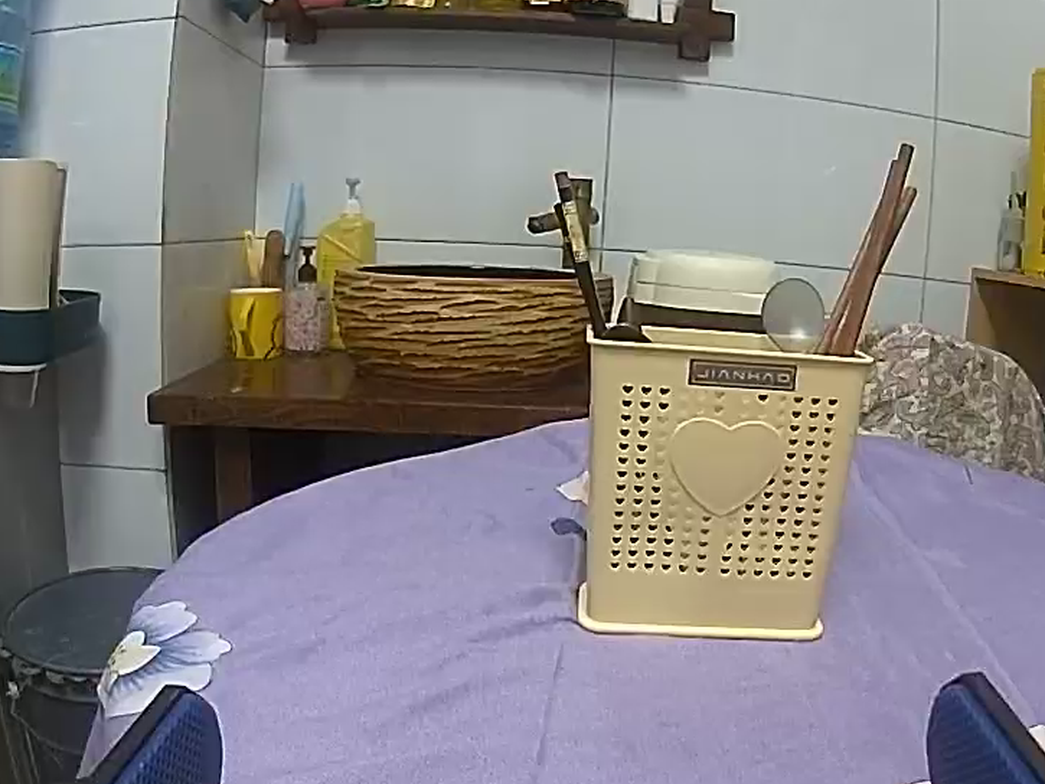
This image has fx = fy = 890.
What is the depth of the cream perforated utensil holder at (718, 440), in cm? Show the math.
Physical size ~ 12.9 cm
Edges: (590, 477), (843, 489)
Apparent size = sqrt((843 - 590)**2 + (489 - 477)**2) = 253 px
Distance = focal length * physical size / apparent size = 890 * 12.9 / 253 = 45.4 cm
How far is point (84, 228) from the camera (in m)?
0.998
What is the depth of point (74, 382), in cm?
104.4
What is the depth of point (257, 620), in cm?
43.1
